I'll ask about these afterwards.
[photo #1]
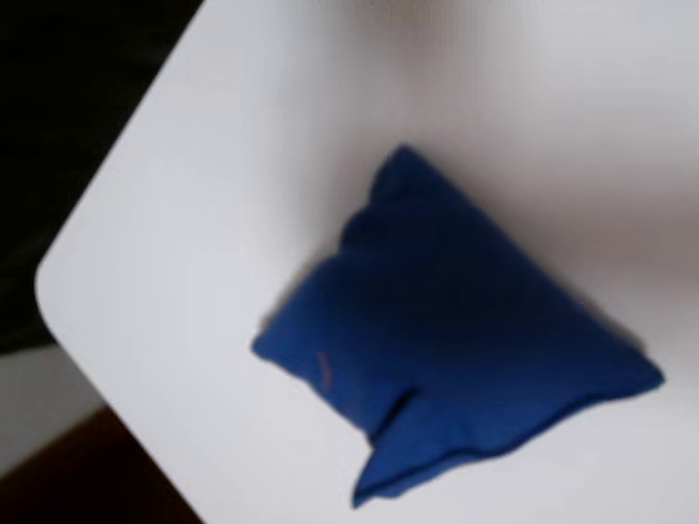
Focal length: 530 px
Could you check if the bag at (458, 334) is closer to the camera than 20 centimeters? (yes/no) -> Yes
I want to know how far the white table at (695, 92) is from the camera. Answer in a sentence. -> In camera coordinates, the white table at (695, 92) has a depth of 14.0 centimeters.
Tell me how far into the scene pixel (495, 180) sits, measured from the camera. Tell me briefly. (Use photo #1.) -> Pixel (495, 180) has a depth from the camera of 17.0 centimeters.
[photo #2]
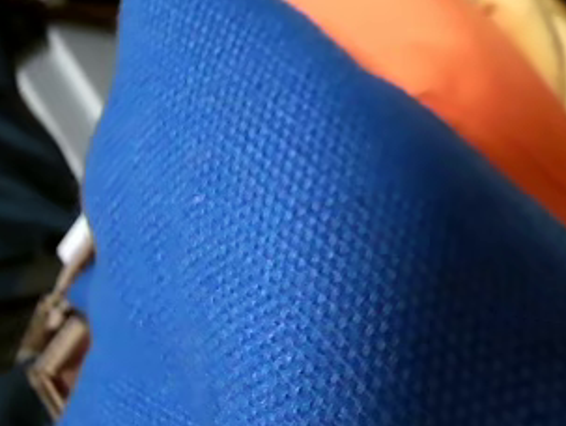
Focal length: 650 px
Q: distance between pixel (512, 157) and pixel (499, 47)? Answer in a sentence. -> The direct distance between pixel (512, 157) and pixel (499, 47) works out to 2.0 centimeters.
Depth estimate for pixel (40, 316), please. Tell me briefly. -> The camera is separated from pixel (40, 316) by 21.2 centimeters.
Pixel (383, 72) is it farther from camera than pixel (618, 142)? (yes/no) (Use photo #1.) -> Yes
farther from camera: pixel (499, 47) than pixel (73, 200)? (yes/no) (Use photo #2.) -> No
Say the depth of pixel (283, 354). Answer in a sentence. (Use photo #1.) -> The estimated depth of pixel (283, 354) from the camera is 21.3 centimeters.
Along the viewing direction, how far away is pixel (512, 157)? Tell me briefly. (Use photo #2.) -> The scene depth at pixel (512, 157) is 9.6 centimeters.
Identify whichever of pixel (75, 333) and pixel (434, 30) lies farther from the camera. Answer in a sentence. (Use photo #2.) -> Of pixel (75, 333) and pixel (434, 30), the one with the larger depth is pixel (75, 333).
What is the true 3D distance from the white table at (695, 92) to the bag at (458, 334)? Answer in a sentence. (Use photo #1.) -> The direct distance between the white table at (695, 92) and the bag at (458, 334) works out to 9.4 centimeters.
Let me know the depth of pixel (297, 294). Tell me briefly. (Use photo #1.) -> Pixel (297, 294) appears at a camera distance of 19.8 centimeters.
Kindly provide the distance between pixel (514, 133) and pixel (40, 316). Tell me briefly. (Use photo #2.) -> Pixel (514, 133) and pixel (40, 316) sit about 16.5 centimeters from each other.
